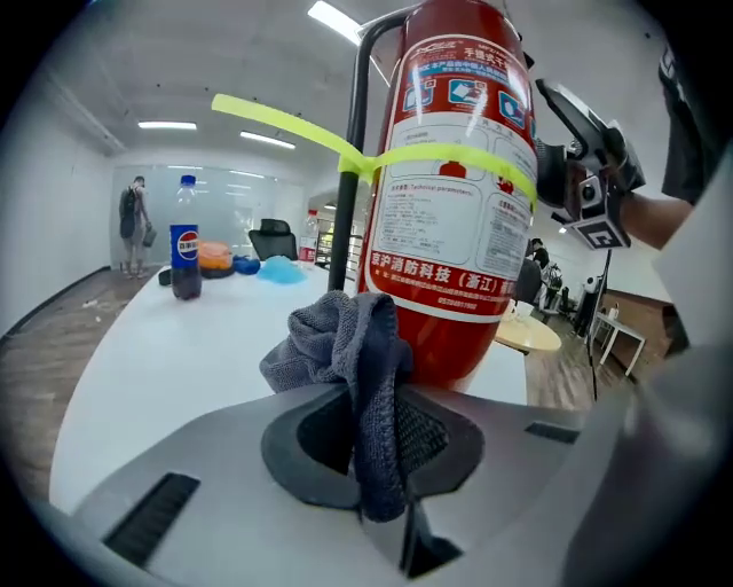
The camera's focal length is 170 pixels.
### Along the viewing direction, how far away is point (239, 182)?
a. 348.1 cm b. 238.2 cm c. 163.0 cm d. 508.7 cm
a. 348.1 cm

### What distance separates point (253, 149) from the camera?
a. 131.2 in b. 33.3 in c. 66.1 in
a. 131.2 in

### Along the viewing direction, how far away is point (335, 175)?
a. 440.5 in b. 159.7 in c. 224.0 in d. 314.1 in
b. 159.7 in

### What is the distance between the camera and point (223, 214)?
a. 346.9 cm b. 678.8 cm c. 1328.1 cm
a. 346.9 cm

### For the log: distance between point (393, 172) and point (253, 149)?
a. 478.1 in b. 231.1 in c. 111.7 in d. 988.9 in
b. 231.1 in

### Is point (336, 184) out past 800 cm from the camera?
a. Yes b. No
b. No

